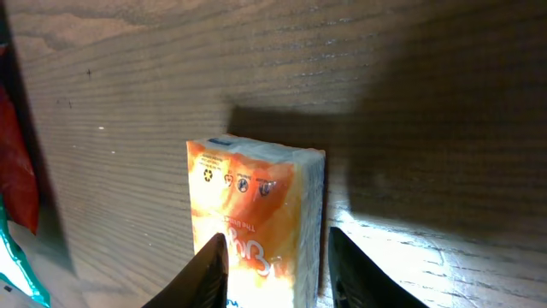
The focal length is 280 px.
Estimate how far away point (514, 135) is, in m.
0.08
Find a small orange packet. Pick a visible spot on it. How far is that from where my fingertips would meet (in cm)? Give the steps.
Where the fingertips would meet: pixel (270, 254), depth ~ 9.5 cm
Small orange packet: pixel (256, 214), depth ~ 8.8 cm
Forward = object depth - fingertip depth = 8.8 - 9.5 = -0.7 cm
Right of the fingertips ~ -0.4 cm
Down from the fingertips ~ -1.5 cm
Total distance = sqrt(forward**2 + right**2 + down**2) = sqrt((-0.7)**2 + (-0.4)**2 + (-1.5)**2) = 1.7 cm
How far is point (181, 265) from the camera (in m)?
0.17
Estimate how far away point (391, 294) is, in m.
0.06
